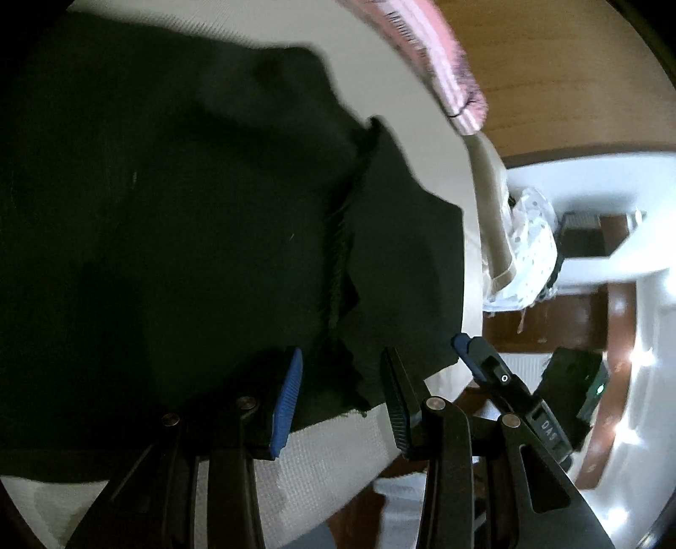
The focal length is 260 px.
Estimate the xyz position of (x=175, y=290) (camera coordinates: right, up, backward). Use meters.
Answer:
(-0.068, -0.002, -0.093)

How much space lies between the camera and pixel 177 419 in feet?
0.22

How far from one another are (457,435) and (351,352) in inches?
4.34

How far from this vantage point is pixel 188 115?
87 millimetres

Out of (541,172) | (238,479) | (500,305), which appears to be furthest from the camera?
(500,305)

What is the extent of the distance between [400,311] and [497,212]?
2.254 ft

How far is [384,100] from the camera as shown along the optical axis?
0.24m

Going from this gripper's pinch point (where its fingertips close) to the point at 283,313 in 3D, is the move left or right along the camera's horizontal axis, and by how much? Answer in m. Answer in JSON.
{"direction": "left", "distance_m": 0.029}

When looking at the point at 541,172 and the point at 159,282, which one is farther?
the point at 541,172

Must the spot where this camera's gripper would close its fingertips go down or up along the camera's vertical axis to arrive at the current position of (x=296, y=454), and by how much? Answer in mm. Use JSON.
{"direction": "down", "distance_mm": 72}

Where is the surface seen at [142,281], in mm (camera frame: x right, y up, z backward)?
(-78, 2, -81)

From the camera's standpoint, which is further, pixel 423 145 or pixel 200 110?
pixel 423 145

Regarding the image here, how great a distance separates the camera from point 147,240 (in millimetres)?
82

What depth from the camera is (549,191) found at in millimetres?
851

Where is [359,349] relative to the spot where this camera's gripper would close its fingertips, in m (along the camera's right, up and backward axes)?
(0.014, -0.008, -0.041)

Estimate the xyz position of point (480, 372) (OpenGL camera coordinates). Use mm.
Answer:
(106, -66, -167)

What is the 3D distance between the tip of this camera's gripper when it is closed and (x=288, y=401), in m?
0.05

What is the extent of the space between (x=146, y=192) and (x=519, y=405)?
255mm

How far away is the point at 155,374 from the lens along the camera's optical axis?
0.08 meters

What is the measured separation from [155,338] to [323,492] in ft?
0.53

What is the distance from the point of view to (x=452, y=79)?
0.33 m

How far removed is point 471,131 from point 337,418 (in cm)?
61.8

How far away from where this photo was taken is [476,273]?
20.05 inches

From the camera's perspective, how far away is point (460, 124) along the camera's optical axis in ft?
1.47

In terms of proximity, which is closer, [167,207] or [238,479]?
[238,479]

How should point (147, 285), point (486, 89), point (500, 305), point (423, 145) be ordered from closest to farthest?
1. point (147, 285)
2. point (423, 145)
3. point (486, 89)
4. point (500, 305)

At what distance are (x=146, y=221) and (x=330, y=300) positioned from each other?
0.364 feet
